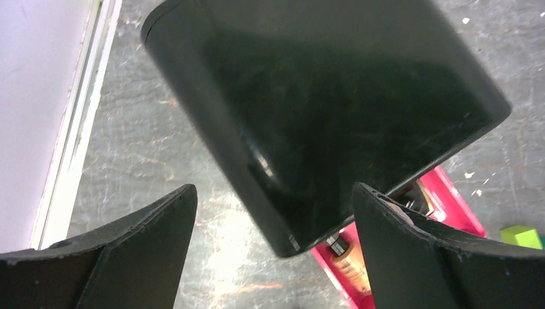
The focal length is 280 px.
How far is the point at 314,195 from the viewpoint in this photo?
6.84 inches

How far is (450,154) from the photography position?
0.570ft

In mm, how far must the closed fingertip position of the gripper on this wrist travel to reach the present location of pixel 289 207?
31

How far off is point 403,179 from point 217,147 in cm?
12.3

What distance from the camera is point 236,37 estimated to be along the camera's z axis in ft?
0.589

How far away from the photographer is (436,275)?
0.232ft

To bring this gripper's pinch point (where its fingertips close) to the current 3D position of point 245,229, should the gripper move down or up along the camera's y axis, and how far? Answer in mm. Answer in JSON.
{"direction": "down", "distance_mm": 76}

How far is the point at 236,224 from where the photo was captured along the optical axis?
35.7 cm

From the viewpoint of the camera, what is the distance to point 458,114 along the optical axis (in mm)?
172

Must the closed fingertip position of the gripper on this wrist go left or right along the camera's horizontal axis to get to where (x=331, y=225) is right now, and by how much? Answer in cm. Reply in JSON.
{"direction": "right", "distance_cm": 3.6}

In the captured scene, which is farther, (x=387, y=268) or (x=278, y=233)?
(x=278, y=233)

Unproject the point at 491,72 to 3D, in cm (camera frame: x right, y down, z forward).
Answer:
(27.9, -10.8, 35.7)

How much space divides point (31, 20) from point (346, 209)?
0.429 meters

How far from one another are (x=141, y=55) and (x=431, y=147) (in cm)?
37.1

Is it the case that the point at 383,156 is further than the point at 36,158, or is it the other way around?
the point at 36,158

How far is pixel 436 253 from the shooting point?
0.071 m

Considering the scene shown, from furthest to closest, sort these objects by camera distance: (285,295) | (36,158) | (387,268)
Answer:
1. (36,158)
2. (285,295)
3. (387,268)

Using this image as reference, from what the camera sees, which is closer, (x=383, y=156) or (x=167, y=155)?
(x=383, y=156)

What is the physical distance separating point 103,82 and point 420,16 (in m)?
0.385

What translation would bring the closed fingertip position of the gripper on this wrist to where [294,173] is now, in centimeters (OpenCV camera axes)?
(1.3, -0.7, 2.6)

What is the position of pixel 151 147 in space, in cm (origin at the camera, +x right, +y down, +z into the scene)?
(-16.6, -1.0, 36.7)

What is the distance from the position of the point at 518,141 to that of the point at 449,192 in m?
0.133

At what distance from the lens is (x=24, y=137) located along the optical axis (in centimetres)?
36.0

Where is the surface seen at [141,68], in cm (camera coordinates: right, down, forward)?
(-18.4, -11.8, 37.5)

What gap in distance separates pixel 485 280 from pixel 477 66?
6.72 inches

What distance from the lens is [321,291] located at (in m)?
0.348

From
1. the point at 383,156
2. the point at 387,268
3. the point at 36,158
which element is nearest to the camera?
the point at 387,268
